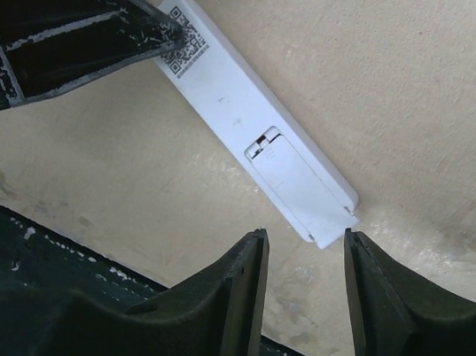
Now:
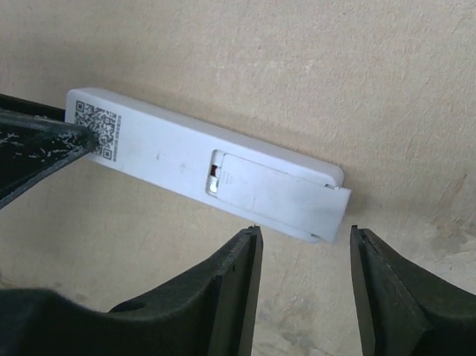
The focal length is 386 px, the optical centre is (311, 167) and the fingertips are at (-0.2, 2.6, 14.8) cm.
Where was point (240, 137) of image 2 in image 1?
[296, 124]
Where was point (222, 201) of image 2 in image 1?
[253, 167]
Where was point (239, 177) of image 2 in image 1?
[280, 159]
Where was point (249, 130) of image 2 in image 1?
[302, 110]
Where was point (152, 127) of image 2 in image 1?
[230, 74]
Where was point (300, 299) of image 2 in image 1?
[303, 270]
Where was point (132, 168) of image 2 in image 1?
[190, 93]
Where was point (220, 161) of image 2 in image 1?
[271, 137]
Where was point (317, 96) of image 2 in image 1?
[375, 97]
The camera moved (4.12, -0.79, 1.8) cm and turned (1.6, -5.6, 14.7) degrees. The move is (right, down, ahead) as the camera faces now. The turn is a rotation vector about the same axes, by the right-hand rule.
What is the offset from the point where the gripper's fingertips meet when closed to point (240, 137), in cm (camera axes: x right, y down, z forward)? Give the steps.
Match in image 1: (296, 124)
Lens distortion: small
Without the rotation = (296, 124) rotated by (-1.6, 5.6, -14.7) degrees = (324, 135)
Shift in x = 324 - 240 = 84 px
Pixels from centre = 324 - 311 = 13 px
Depth = (focal length · move right - pixels from centre · move ahead) / shift = (386 · 4.12 - 13 · 1.8) / 84 = (1590.32 - 23.4) / 84 = 1566.92 / 84 = 18.7 cm
Right of the camera = (x - centre x) · depth / focal length = (240 - 311) · 18.7 / 386 = -3.4 cm
Down from the camera = (y - centre y) · depth / focal length = (137 - 167) · 18.7 / 386 = -1.5 cm
Offset = (right, down, depth) - fingertips = (-3.4, -1.5, 18.7) - (-0.2, 2.6, 14.8) = (-3.2, -4.1, 3.9) cm
Between the fingers? no
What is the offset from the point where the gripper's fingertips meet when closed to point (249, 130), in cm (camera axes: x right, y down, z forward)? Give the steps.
Match in image 1: (302, 110)
Lens distortion: small
Without the rotation = (302, 110) rotated by (-1.6, 5.6, -14.7) degrees = (327, 120)
Shift in x = 327 - 249 = 78 px
Pixels from centre = 327 - 311 = 16 px
Depth = (focal length · move right - pixels from centre · move ahead) / shift = (386 · 4.12 - 16 · 1.8) / 78 = (1590.32 - 28.8) / 78 = 1561.52 / 78 = 20.0 cm
Right of the camera = (x - centre x) · depth / focal length = (249 - 311) · 20.0 / 386 = -3.2 cm
Down from the camera = (y - centre y) · depth / focal length = (130 - 167) · 20.0 / 386 = -1.9 cm
Offset = (right, down, depth) - fingertips = (-3.2, -1.9, 20.0) - (-0.2, 2.6, 14.8) = (-3.0, -4.5, 5.2) cm
Between the fingers? no
